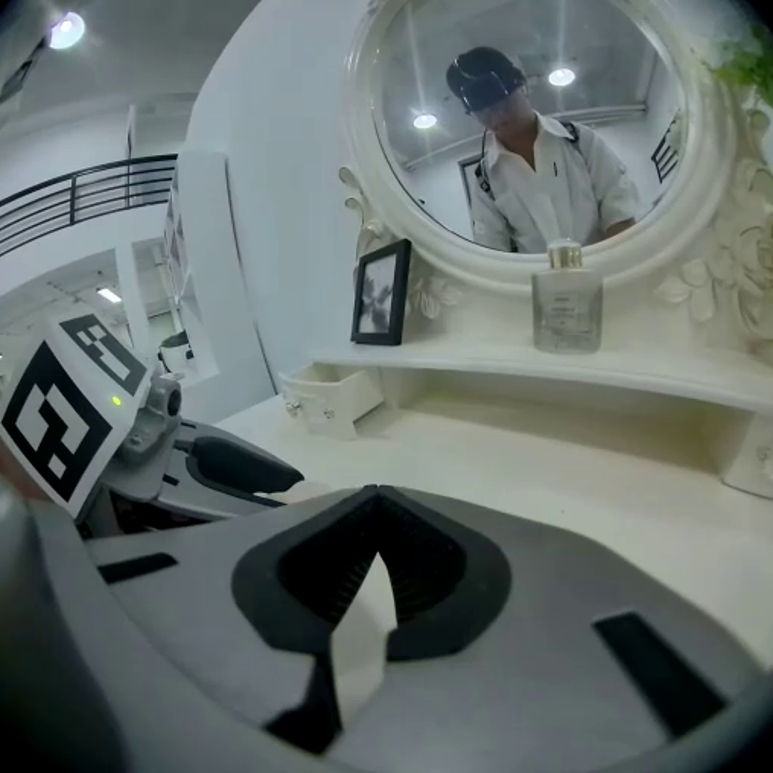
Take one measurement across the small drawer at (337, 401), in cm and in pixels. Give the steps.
Real span: about 13.7 cm
Opposite edges: (283, 396), (376, 406)
Span in pixels = sqrt((376 - 283)^2 + (406 - 396)^2) = 94 px
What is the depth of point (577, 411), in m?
0.23
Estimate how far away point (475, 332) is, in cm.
31.2
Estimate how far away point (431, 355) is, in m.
0.25
